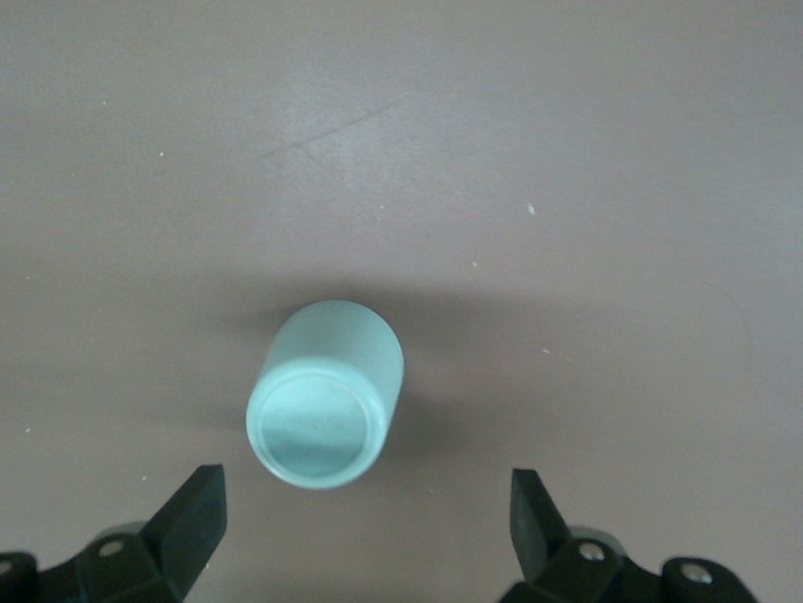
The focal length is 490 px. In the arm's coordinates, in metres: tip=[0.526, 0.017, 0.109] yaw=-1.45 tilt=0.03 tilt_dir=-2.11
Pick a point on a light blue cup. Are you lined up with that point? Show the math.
Light blue cup: pixel (321, 405)
Going straight down, the gripper lands at: (375, 443)
Error right in the image ~ -0.020 m
Error up in the image ~ 0.018 m
Image right, in the arm's axes = (cos(yaw), sin(yaw)) = (cos(-1.45), sin(-1.45)) = (0.121, -0.993)
Image up, in the arm's axes = (-sin(yaw), cos(yaw)) = (0.993, 0.121)
Move = error right * image right + error up * image up = -0.020 * (0.121, -0.993) + 0.018 * (0.993, 0.121) = (0.015, 0.022) m
New position = tip + move = (0.526, 0.017) + (0.015, 0.022) = (0.541, 0.039) m
Length of the move = sqrt(0.015**2 + 0.022**2) = 0.027 m
Lined up (within 0.02 m)? 0.027 >= 0.02, so no
